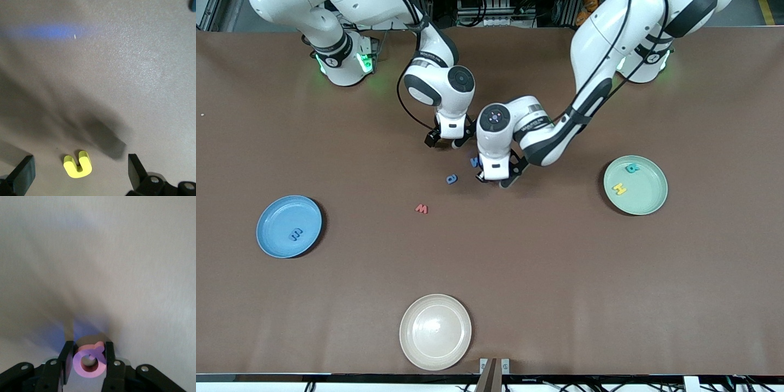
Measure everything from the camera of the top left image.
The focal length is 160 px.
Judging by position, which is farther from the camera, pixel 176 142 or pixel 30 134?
pixel 176 142

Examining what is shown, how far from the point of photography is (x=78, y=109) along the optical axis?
0.127 metres

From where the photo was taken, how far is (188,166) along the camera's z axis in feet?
0.569

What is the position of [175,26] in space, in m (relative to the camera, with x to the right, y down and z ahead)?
(0.055, -0.050, 0.113)

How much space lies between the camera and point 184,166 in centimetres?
17.2

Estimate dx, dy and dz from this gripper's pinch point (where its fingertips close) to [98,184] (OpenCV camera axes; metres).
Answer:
(0.017, 0.030, 0.001)

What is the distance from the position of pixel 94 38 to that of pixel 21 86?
6.2 centimetres

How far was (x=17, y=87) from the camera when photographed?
0.113 metres

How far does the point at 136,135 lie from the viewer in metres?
0.146

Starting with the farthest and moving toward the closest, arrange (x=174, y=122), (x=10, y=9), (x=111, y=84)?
(x=174, y=122)
(x=111, y=84)
(x=10, y=9)

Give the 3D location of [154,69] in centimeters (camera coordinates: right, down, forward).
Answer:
(4.4, -2.2, 12.3)

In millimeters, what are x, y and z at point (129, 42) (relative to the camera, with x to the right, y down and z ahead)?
(22, -39, 112)

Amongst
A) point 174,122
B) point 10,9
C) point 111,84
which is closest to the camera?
point 10,9

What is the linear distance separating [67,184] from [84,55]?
0.129 m

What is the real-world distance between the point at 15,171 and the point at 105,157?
78mm

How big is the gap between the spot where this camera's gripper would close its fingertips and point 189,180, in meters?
0.127

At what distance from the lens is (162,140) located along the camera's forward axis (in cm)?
15.3

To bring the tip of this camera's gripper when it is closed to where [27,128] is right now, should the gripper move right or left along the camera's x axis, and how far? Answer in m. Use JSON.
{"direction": "left", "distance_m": 0.041}

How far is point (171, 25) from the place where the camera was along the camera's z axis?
0.369 ft

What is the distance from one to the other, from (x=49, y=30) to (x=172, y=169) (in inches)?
7.05

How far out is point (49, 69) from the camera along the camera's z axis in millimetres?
111

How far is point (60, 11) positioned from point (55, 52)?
1.01 inches

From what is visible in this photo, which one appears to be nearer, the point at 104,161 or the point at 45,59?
the point at 45,59

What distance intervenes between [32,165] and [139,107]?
108mm

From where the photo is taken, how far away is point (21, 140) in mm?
130

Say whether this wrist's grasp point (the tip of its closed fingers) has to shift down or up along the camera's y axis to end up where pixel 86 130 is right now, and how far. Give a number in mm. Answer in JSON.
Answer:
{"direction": "up", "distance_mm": 32}
